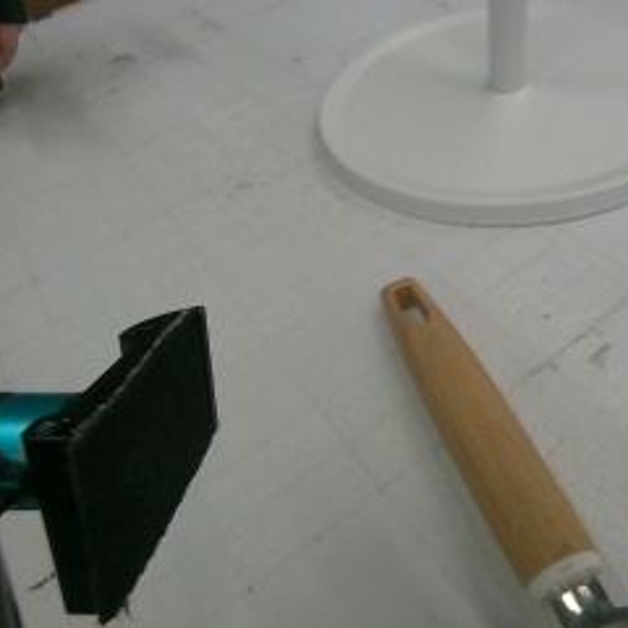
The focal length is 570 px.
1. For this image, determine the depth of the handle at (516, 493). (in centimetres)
The handle at (516, 493) appears at a camera distance of 14.8 cm.
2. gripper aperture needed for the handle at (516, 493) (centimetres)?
The physical width of the handle at (516, 493) comes out to 2.1 cm.
